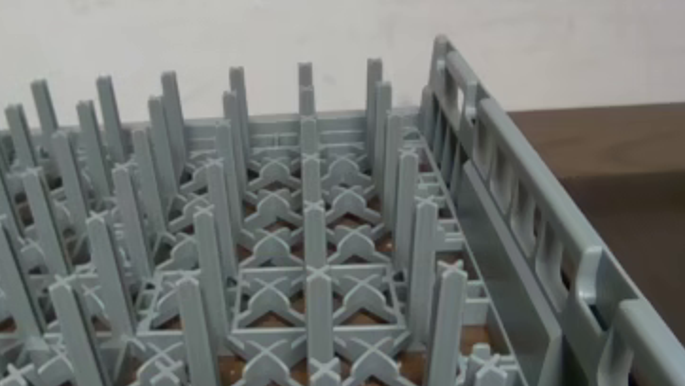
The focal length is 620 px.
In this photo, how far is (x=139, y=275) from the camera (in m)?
0.360

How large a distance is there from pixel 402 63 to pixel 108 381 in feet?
1.378

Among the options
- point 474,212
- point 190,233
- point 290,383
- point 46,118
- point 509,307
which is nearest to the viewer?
point 290,383

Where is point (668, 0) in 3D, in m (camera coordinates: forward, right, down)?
(0.596, 0.283, -0.168)

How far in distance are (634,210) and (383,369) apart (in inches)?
9.84

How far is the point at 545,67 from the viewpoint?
61.3 centimetres

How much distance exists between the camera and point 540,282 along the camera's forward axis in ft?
0.967

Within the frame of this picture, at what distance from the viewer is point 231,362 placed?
31.4 cm

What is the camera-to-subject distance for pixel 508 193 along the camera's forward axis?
0.342 meters

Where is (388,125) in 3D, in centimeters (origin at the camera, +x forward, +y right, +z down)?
(40.1, 2.7, -4.2)

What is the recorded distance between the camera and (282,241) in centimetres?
38.6

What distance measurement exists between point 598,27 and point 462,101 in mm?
251

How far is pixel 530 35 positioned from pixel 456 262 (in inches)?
11.44

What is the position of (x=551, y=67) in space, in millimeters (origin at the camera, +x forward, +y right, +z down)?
(614, 191, -116)

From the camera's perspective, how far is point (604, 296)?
0.239 meters

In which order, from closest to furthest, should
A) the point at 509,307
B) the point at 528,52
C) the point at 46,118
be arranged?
1. the point at 509,307
2. the point at 46,118
3. the point at 528,52

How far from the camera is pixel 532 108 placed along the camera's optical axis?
0.631 meters

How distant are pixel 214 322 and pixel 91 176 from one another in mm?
198

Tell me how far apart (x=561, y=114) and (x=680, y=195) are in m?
0.165

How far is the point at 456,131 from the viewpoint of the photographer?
434 millimetres

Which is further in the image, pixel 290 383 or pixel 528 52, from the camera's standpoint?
pixel 528 52

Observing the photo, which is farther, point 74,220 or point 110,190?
point 110,190

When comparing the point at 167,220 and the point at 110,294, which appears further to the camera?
the point at 167,220
